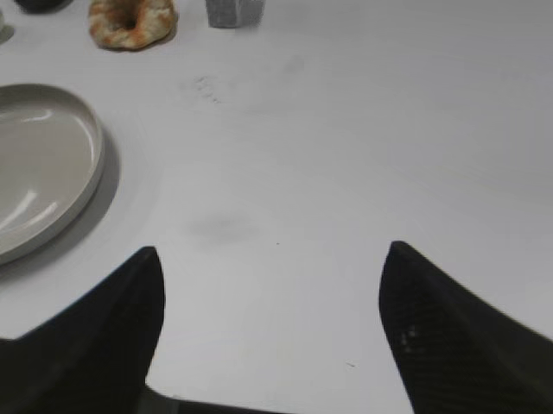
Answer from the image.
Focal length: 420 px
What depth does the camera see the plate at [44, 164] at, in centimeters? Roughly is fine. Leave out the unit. 43
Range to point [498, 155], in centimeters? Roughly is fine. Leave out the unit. 40
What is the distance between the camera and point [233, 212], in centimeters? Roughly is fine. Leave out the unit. 39
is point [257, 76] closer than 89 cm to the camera yes
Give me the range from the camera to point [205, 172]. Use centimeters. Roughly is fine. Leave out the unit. 41
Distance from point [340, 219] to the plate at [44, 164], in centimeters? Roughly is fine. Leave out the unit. 30
